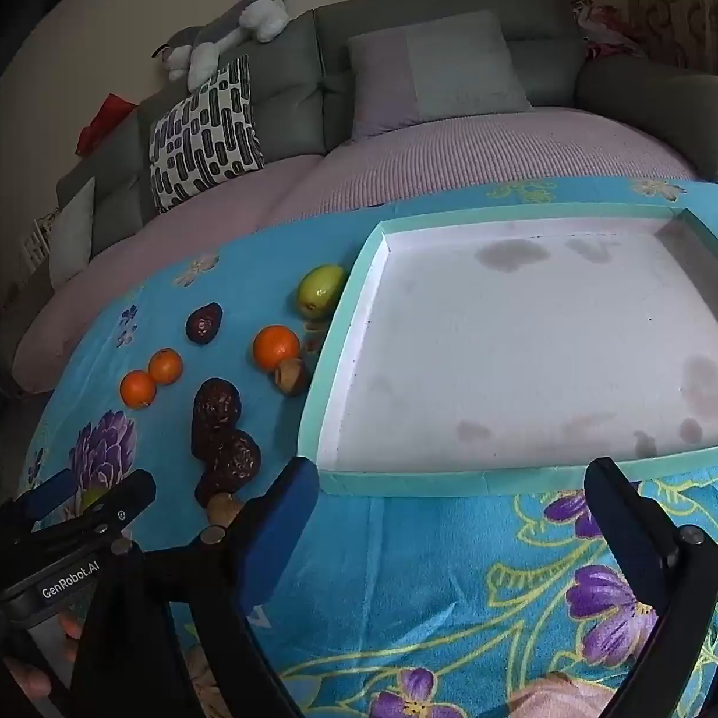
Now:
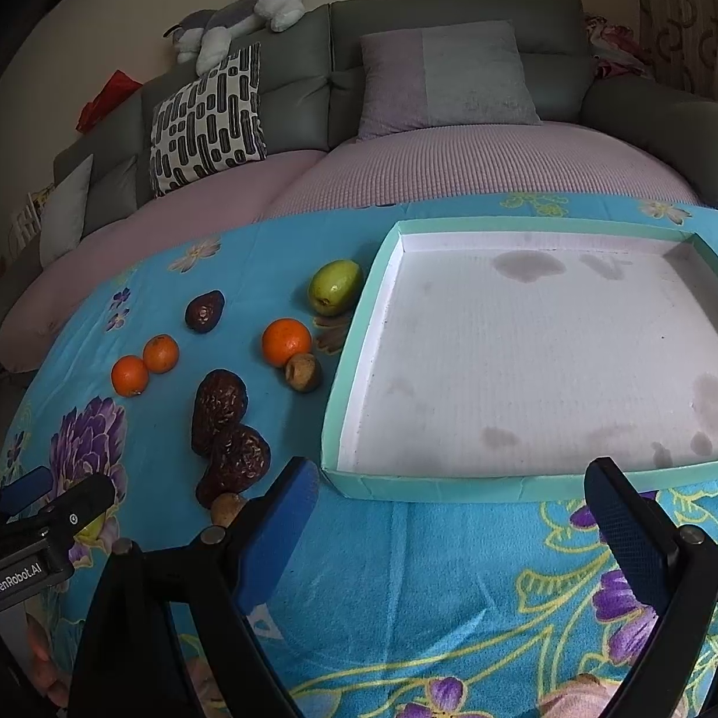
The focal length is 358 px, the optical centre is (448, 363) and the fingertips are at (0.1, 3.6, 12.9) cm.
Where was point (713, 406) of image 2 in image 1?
[704, 389]
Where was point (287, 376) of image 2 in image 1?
[276, 381]
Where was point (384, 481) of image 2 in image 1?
[357, 477]
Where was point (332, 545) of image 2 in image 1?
[316, 539]
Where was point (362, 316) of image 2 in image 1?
[342, 318]
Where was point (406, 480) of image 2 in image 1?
[377, 475]
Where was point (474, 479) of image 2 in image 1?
[447, 473]
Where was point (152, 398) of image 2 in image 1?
[158, 409]
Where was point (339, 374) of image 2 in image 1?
[317, 376]
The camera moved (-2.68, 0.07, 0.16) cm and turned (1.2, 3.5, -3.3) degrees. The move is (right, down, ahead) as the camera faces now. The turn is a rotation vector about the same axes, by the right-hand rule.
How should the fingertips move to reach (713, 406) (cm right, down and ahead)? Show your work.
Same point in image 1: (704, 389)
Lens distortion: too large to triangulate
Depth ~ 17.9 cm
Right of the camera ~ 16.6 cm
Down from the camera ~ 2.7 cm
Offset = (right, down, depth) - fingertips = (16.6, 2.7, 17.9) - (0.1, 3.6, 12.9) = (16.5, -0.9, 5.0) cm
Between the fingers? no
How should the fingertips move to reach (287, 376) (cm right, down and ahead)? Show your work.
Same point in image 1: (276, 381)
Lens distortion: too large to triangulate
Depth ~ 21.0 cm
Right of the camera ~ -10.2 cm
Down from the camera ~ 0.8 cm
Offset = (right, down, depth) - fingertips = (-10.2, 0.8, 21.0) - (0.1, 3.6, 12.9) = (-10.3, -2.8, 8.1) cm
Between the fingers? no
